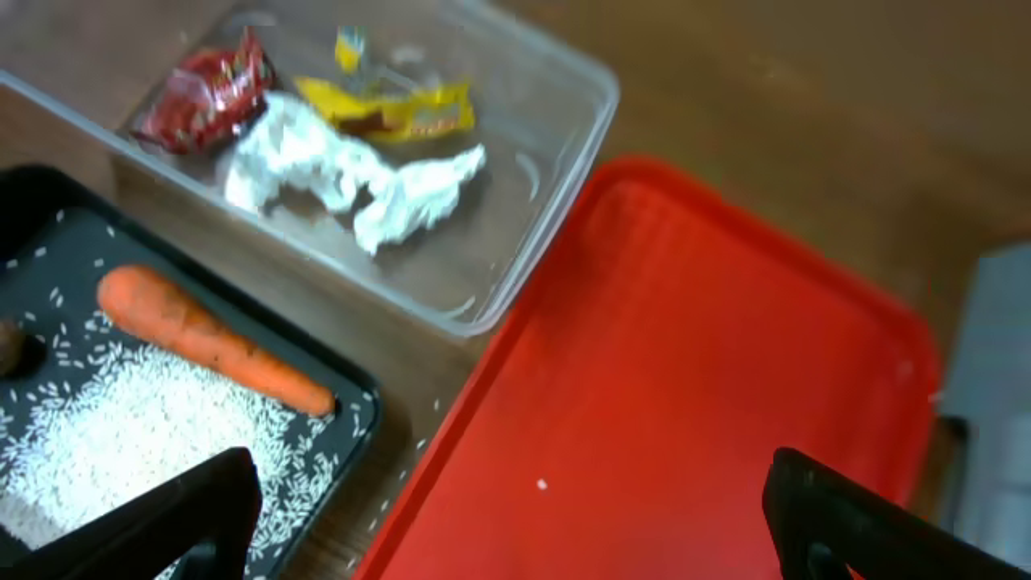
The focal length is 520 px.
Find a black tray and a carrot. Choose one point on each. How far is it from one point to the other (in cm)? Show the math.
Black tray: pixel (94, 234), depth ≈ 33.9 cm
Carrot: pixel (152, 308), depth ≈ 30.0 cm
Gap in the image plane ≈ 8.2 cm
Depth gap = 33.9 − 30.0 = 3.9 cm
Distance = √(gap in the image plane² + depth gap²) = √(8.2² + 3.9²) = 9.1 cm
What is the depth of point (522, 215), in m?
0.389
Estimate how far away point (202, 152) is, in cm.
36.4
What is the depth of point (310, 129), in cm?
35.0
